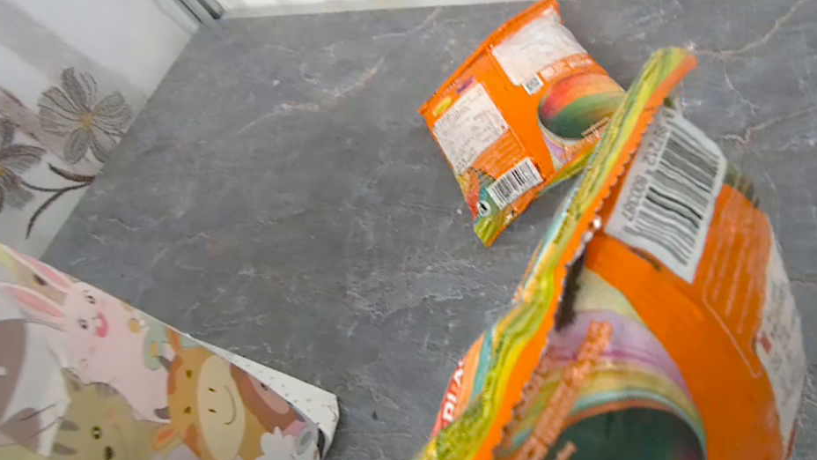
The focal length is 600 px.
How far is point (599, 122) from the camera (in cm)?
38.2
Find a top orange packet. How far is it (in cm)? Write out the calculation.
Position in the image: (520, 113)
Opposite edges: (453, 170), (590, 56)
Span in the image = sqrt((590 - 453)**2 + (170 - 56)**2) = 178 px
True span ~ 11.8 cm
Depth = focal length * true span / span in the image = 600 * 11.8 / 178 = 39.8 cm
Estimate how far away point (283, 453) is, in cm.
31.9
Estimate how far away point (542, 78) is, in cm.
41.0
